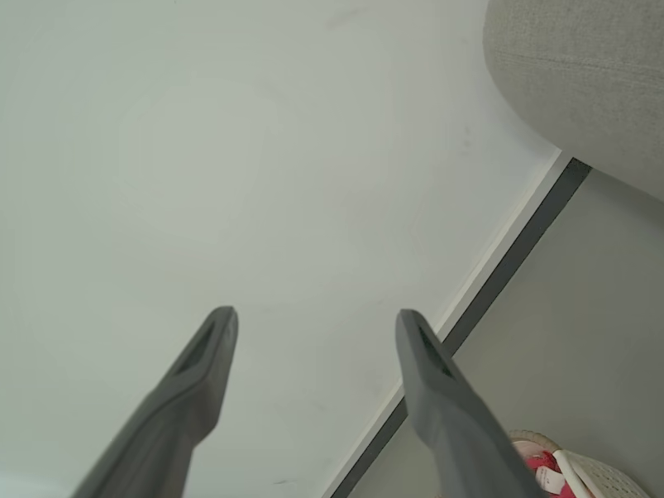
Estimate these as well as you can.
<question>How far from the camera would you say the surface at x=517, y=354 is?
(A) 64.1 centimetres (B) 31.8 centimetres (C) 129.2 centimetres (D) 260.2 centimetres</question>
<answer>(A)</answer>
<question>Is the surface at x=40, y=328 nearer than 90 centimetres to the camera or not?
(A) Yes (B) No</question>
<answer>(A)</answer>
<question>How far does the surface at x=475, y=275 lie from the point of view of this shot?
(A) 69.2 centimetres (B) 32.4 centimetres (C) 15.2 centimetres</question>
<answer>(A)</answer>
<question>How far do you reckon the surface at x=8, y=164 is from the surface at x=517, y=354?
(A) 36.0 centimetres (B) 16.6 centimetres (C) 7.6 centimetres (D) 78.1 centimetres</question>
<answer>(D)</answer>
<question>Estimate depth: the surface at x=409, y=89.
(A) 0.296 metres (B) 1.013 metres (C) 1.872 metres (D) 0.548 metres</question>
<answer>(D)</answer>
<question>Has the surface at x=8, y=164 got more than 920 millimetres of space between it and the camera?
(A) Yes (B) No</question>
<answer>(B)</answer>
